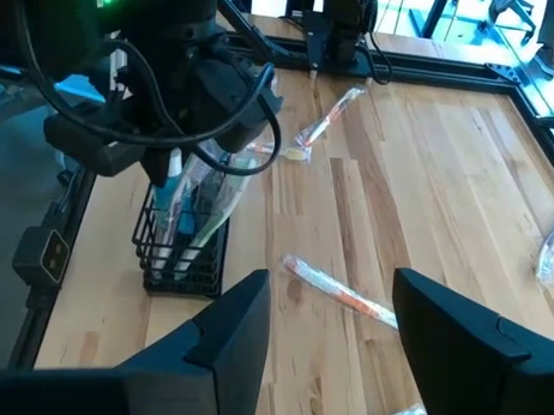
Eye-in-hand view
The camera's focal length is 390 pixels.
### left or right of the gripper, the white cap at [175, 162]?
left

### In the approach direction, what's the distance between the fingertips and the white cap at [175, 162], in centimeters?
approx. 23.1cm

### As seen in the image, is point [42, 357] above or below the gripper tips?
below

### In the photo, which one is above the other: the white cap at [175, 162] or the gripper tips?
the white cap at [175, 162]

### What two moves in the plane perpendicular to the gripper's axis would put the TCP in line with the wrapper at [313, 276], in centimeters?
0.2cm right and 17.2cm down

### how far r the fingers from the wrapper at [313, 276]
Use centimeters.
approx. 35.1cm

